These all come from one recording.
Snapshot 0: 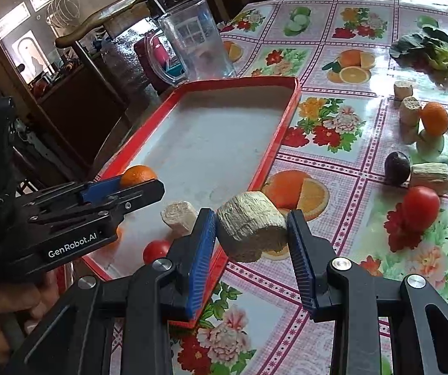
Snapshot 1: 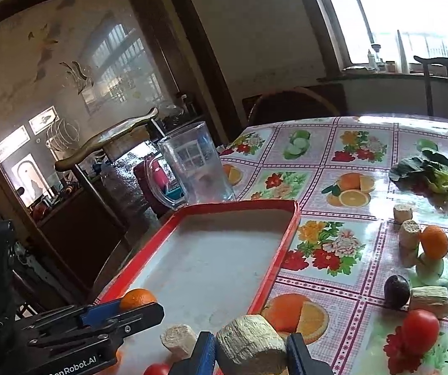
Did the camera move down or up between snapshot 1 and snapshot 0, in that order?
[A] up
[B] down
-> B
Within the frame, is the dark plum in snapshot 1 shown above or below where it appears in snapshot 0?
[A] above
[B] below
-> B
